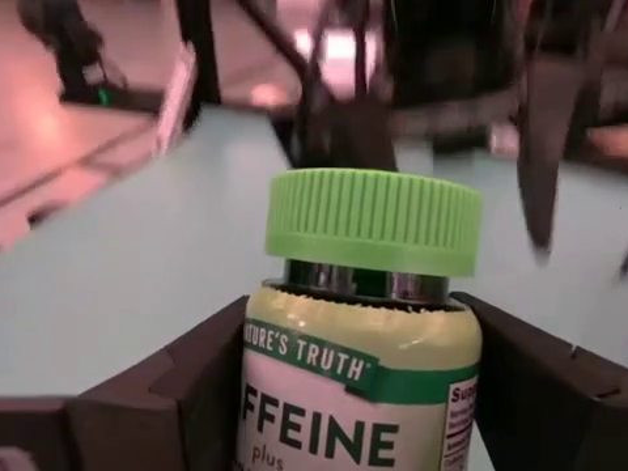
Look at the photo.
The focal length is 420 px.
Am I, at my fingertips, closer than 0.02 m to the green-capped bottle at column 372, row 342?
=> no
